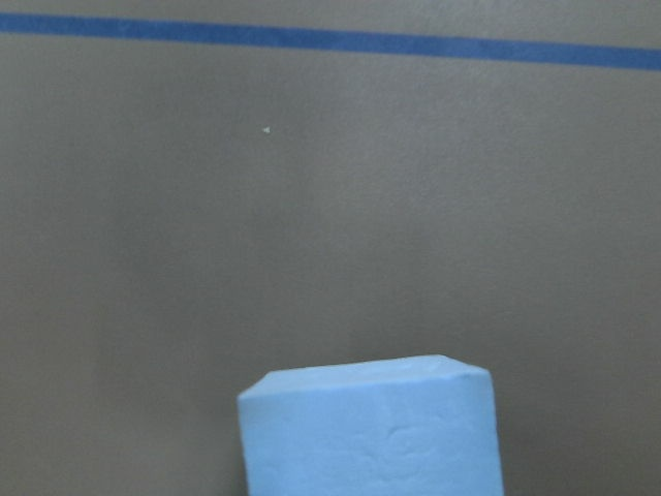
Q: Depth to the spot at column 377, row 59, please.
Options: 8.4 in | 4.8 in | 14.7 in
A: 8.4 in
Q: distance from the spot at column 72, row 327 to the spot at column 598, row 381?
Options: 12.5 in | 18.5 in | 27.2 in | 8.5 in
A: 8.5 in
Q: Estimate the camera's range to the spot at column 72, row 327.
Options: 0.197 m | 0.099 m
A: 0.197 m
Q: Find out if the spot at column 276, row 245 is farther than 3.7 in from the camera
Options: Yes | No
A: Yes
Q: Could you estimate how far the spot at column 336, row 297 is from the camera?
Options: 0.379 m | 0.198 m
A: 0.198 m
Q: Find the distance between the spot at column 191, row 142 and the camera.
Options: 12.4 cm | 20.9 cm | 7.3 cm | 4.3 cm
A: 20.9 cm
